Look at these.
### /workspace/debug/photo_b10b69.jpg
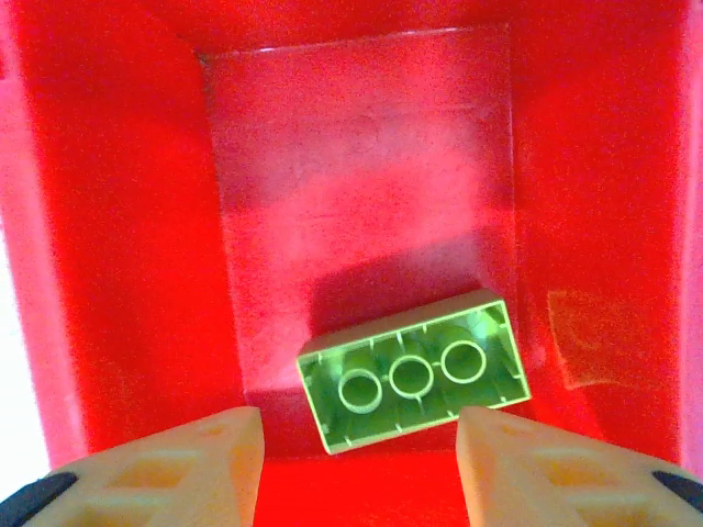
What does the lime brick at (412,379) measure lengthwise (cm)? Around 6.4 cm long.
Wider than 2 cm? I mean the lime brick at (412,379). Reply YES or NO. YES
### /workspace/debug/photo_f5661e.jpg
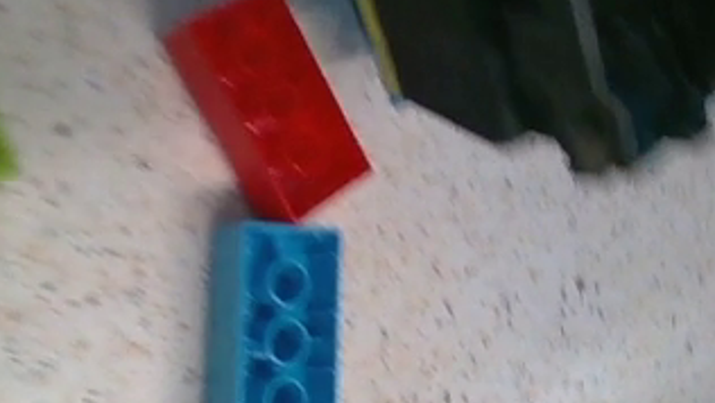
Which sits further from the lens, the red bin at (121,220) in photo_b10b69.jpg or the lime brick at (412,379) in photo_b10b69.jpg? The lime brick lies farther out.
